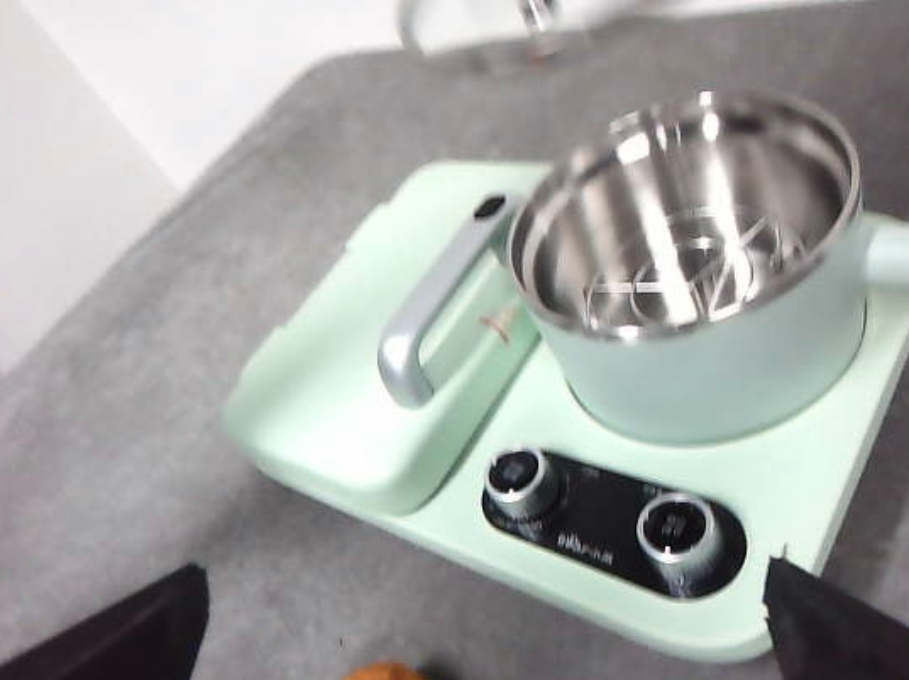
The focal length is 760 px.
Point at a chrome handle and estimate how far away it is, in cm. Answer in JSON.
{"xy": [402, 372], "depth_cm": 39.6}
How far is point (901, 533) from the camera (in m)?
0.358
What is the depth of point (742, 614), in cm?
31.0
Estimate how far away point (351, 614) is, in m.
0.455
